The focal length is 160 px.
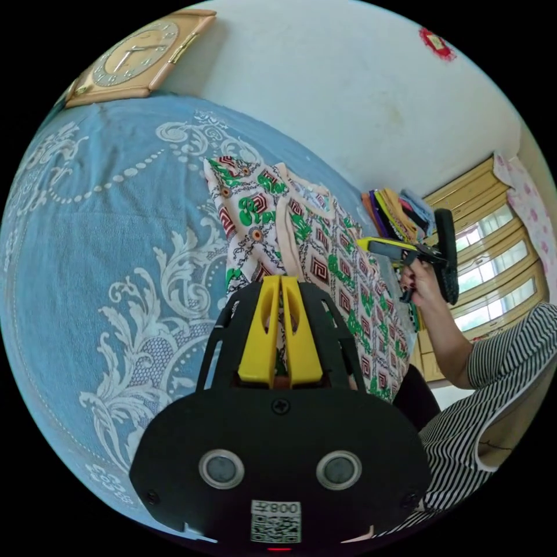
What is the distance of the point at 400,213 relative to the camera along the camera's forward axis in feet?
3.005

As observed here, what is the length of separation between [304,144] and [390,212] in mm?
717

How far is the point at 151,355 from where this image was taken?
129mm

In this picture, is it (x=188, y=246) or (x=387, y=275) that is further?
(x=387, y=275)

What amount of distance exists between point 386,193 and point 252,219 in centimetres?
116.3

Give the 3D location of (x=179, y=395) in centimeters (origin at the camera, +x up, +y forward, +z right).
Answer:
(-12.1, 13.0, -10.9)

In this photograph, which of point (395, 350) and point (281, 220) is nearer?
point (281, 220)

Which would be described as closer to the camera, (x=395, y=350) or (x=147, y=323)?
(x=147, y=323)

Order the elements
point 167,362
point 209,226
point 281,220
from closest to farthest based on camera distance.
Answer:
1. point 167,362
2. point 209,226
3. point 281,220

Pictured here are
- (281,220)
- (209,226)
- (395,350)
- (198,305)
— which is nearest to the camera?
(198,305)

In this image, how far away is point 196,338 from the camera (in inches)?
6.62

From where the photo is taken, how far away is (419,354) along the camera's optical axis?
5.247 ft

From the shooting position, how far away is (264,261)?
0.262m

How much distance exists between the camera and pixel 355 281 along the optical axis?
1.530ft

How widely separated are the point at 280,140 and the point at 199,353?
807 mm

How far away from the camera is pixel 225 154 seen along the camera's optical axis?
315 mm

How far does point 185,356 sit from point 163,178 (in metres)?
0.278

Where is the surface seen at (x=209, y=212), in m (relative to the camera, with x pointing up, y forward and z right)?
(0.115, 0.239, -0.117)

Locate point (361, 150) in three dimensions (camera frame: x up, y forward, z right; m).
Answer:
(0.911, 0.821, 0.554)

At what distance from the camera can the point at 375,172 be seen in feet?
3.430

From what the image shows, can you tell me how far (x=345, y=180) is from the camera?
40.33 inches

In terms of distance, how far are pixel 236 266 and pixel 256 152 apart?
410 mm

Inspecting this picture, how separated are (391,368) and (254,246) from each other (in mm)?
574
